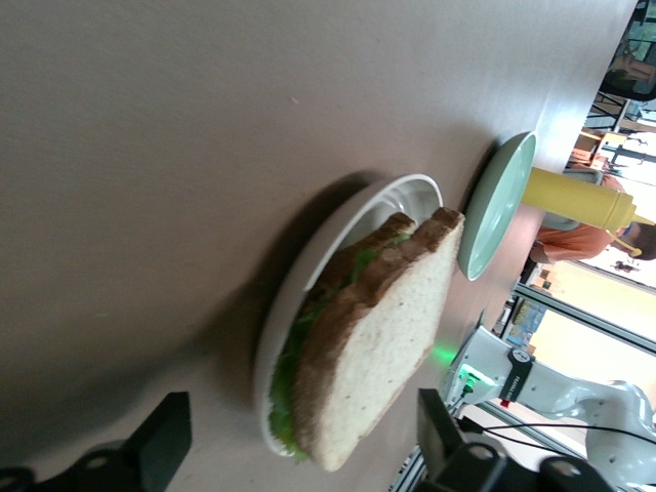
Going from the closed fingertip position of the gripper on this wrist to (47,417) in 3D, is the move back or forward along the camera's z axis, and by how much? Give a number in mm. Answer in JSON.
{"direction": "back", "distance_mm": 32}

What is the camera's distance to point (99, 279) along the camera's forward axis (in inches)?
5.04

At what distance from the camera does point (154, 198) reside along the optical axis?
0.13 m

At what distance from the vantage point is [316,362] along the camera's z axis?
0.18 meters

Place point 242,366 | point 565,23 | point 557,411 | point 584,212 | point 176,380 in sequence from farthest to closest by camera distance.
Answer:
point 557,411 > point 584,212 > point 565,23 > point 242,366 > point 176,380

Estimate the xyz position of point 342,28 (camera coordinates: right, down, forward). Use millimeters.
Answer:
(5, -98, 175)

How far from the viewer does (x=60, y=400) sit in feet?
0.44

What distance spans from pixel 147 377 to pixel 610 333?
5.325 feet

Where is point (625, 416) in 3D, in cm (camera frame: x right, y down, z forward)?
(60.0, 33.9, 80.3)

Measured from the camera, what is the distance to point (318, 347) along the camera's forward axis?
0.587ft

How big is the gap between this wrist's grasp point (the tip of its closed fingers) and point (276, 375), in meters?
0.03

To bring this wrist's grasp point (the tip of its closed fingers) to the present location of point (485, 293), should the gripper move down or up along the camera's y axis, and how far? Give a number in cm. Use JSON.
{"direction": "down", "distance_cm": 3.6}

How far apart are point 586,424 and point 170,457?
1038 millimetres

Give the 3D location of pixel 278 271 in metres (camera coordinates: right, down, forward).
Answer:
(-0.028, 0.011, 0.207)

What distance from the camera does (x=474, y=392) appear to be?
0.94m

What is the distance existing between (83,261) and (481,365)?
3.070 ft

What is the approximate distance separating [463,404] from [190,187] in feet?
3.31

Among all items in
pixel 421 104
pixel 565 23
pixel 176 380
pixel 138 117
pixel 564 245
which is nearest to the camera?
pixel 138 117

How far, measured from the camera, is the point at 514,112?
1.548 feet

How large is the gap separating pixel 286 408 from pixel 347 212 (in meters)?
0.10

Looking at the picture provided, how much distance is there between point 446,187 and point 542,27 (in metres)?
0.23

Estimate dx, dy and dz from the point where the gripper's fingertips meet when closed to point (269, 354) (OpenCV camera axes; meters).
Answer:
(-0.019, -0.014, 0.020)

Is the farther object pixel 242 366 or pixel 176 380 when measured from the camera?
pixel 242 366

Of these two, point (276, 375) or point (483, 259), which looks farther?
point (483, 259)

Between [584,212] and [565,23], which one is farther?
[584,212]

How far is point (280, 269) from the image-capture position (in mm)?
208

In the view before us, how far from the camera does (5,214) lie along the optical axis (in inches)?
3.94
